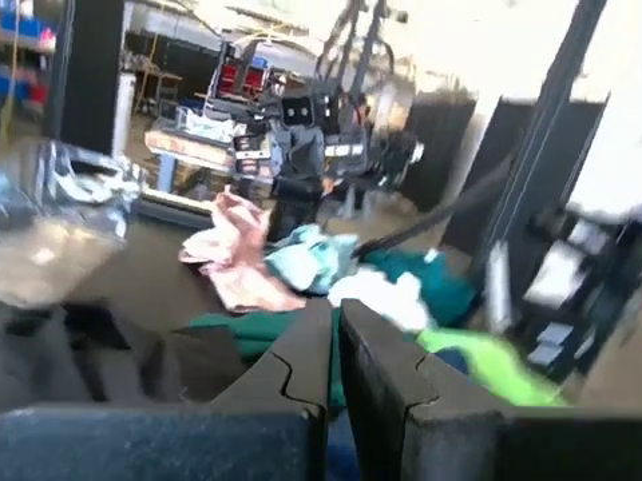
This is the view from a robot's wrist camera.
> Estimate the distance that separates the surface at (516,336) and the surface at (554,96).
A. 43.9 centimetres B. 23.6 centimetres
A
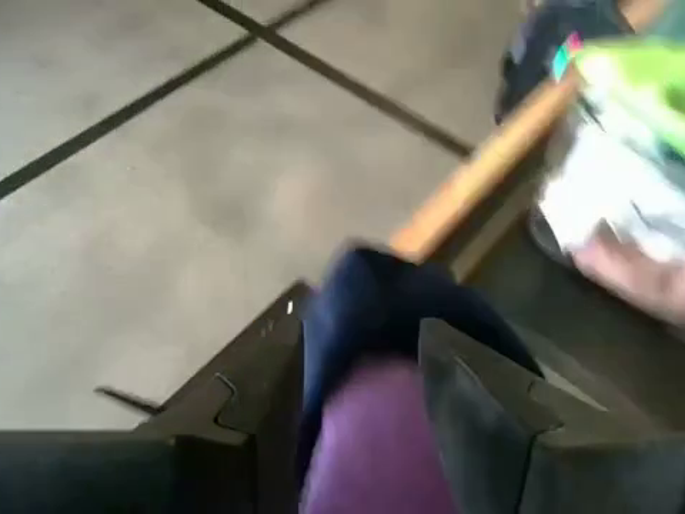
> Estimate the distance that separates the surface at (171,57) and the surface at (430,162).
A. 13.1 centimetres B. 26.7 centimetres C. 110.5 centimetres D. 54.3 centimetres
C
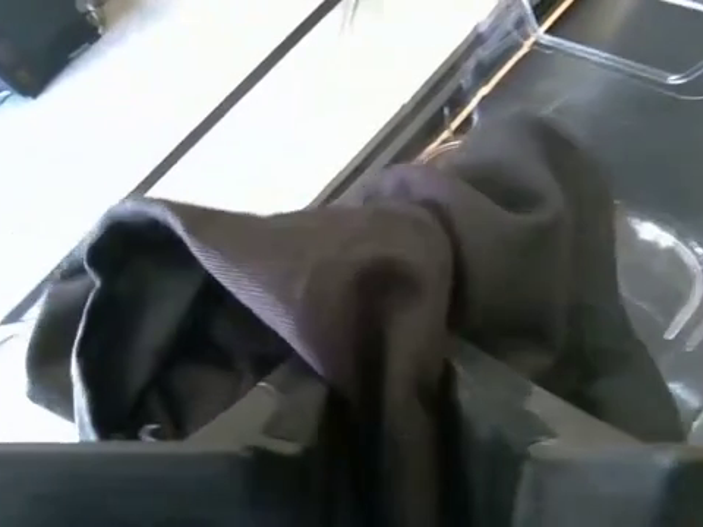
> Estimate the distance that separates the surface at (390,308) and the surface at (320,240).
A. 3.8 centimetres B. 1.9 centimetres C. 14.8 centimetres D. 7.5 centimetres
B
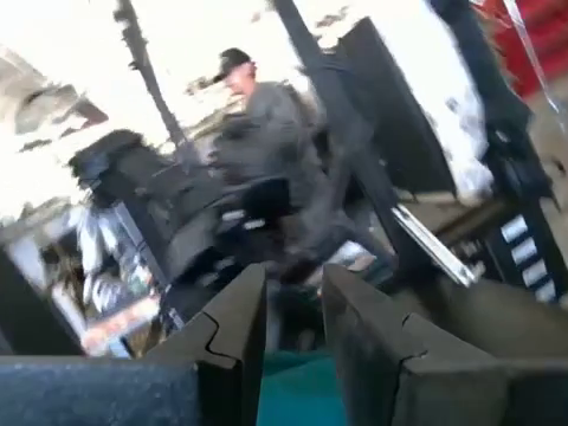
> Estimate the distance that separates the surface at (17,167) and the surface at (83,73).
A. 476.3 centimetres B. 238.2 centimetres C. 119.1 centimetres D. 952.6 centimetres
C
